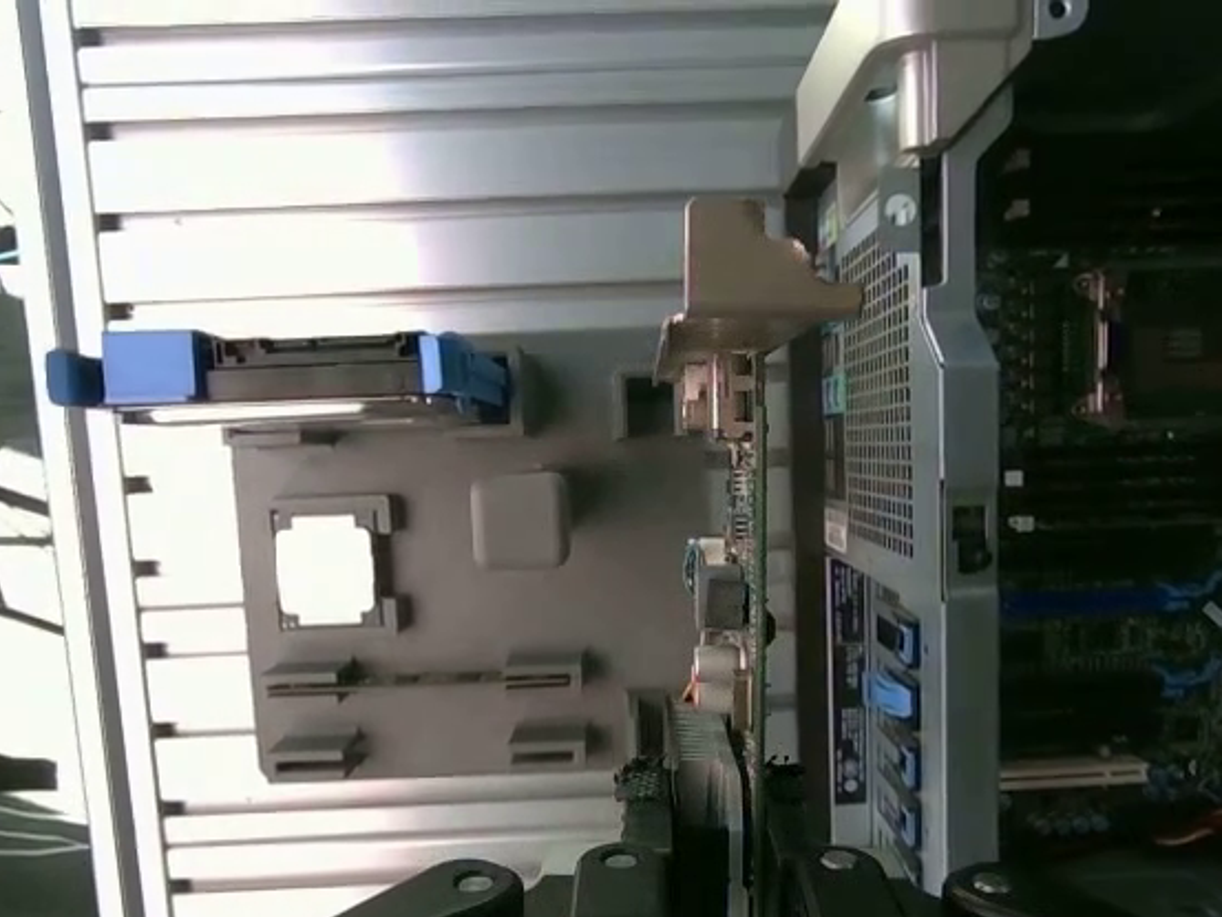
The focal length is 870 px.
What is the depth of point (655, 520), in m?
0.412
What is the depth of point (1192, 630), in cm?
40.9
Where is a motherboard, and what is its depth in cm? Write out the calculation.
Pixel: (1174, 308)
Opposite edges: (1174, 138), (1174, 805)
Size in the image = 805 - 138 = 667 px
Real size: about 30.8 cm
Distance = focal length * real size / size in the image = 870 * 30.8 / 667 = 40.2 cm
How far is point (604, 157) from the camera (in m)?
0.398
